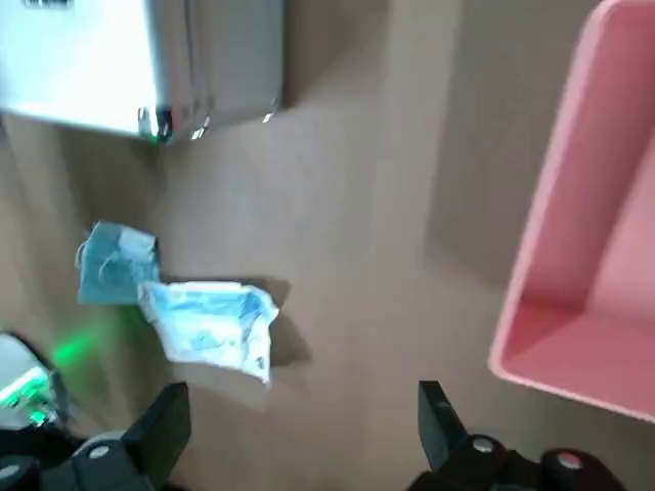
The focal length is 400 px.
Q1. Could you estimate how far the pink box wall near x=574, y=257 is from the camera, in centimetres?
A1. 32.3 cm

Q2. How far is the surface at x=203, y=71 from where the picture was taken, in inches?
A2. 10.3 in

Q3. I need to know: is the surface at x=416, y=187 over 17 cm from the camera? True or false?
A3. True

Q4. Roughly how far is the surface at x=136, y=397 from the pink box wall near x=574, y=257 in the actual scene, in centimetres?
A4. 73.6 cm

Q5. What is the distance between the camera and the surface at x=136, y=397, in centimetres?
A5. 72.4 cm

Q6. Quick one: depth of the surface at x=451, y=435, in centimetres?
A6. 10.5 cm

